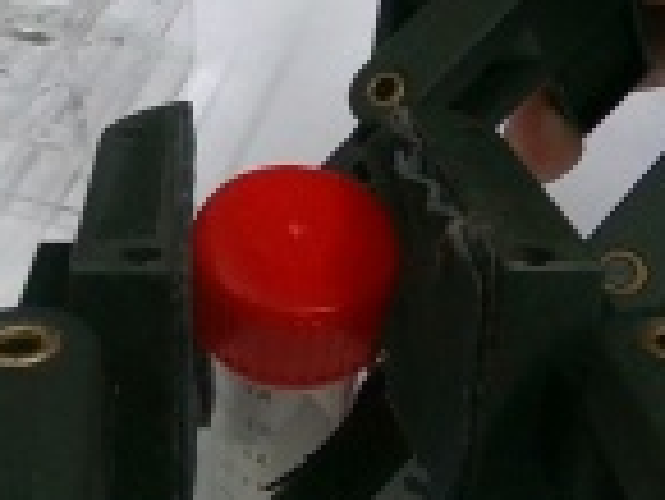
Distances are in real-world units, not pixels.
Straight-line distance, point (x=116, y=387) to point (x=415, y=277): 1 in.
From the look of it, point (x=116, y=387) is 3 in from the camera.
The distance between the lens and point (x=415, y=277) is 4 in.
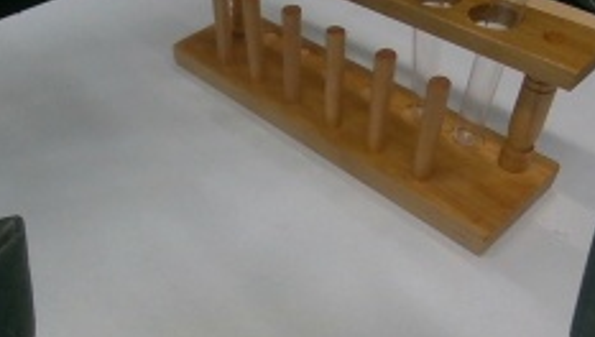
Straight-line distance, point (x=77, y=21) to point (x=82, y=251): 9 in.
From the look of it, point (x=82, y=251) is 10 in from the camera.
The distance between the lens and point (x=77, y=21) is 17 in.
